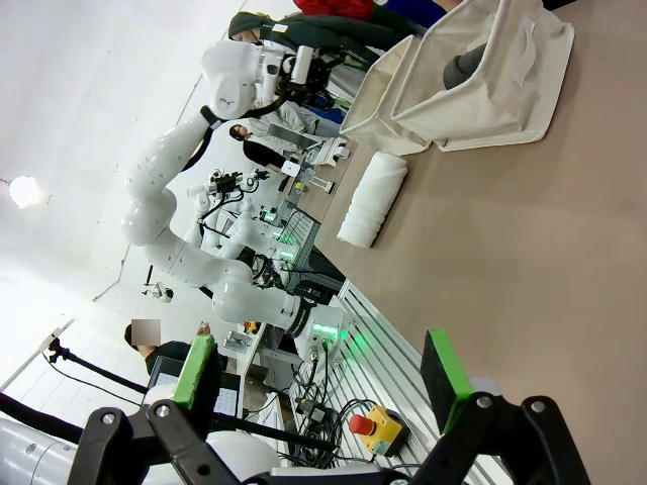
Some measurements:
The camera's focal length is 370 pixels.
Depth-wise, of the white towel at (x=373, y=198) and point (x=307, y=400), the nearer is the white towel at (x=373, y=198).
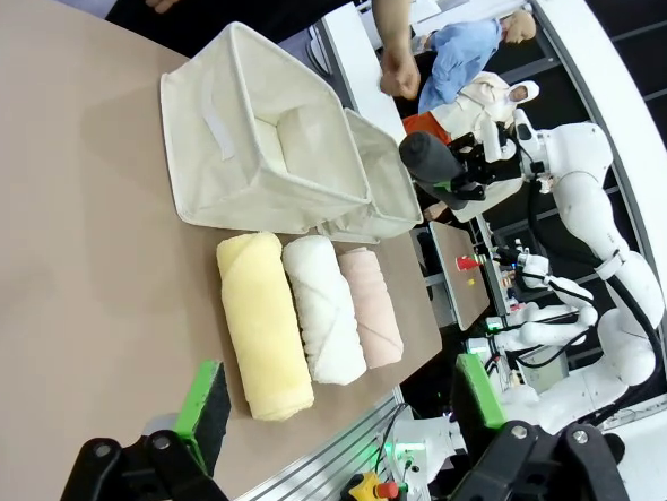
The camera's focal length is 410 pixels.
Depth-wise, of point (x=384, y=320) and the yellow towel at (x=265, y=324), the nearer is the yellow towel at (x=265, y=324).
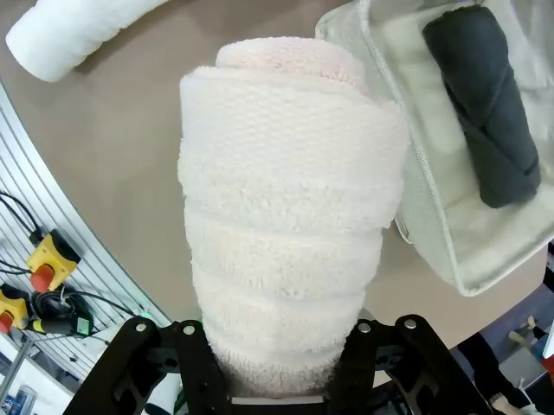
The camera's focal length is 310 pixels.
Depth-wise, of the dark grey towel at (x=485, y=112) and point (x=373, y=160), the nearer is point (x=373, y=160).
